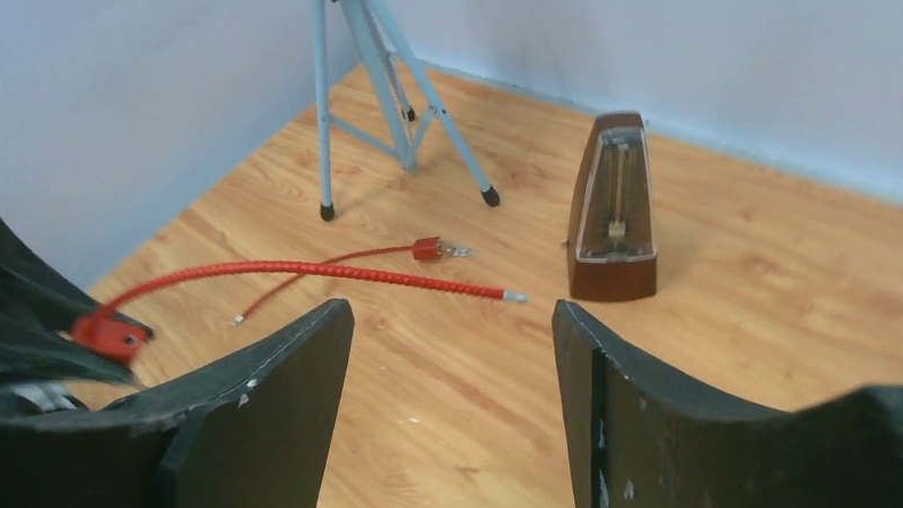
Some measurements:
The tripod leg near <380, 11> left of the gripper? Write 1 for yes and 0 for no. 1
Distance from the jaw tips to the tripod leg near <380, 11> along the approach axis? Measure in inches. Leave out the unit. 16.5
